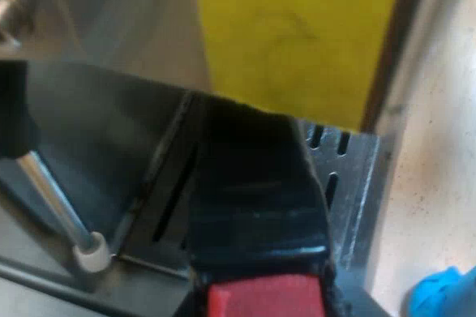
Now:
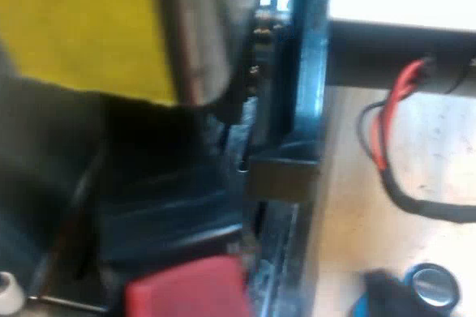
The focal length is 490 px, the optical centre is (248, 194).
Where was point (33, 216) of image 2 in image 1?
[119, 179]
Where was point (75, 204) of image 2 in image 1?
[152, 169]
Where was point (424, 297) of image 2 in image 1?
out of view
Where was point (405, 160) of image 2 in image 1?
[472, 146]
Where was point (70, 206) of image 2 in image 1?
[147, 170]
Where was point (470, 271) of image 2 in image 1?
out of view
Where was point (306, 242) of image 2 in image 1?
[374, 225]
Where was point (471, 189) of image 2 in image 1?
out of view
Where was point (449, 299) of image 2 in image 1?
out of view
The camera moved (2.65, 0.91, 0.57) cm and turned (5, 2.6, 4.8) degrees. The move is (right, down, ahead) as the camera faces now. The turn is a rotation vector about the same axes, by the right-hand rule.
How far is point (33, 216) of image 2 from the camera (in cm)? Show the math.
In image 1: (119, 179)
Lens distortion: small
Corrected for the turn = (119, 179) rotated by (-5, -2.6, -4.8) degrees = (96, 234)
Parallax in x = 96 - 33 = 63 px
Pixels from centre = 96 - 248 = -152 px
Depth = (focal length * move right - pixels from centre * move ahead) / parallax = (490 * 2.65 - (-152) * 0.57) / 63 = (1298.5 - (-86.64)) / 63 = 1385.14 / 63 = 22.0 cm
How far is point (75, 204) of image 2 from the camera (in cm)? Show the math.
In image 1: (152, 169)
Lens distortion: small
Corrected for the turn = (152, 169) rotated by (-5, -2.6, -4.8) degrees = (129, 221)
Parallax in x = 129 - 75 = 54 px
Pixels from centre = 129 - 248 = -119 px
Depth = (focal length * move right - pixels from centre * move ahead) / parallax = (490 * 2.65 - (-119) * 0.57) / 54 = (1298.5 - (-67.83)) / 54 = 1366.33 / 54 = 25.3 cm
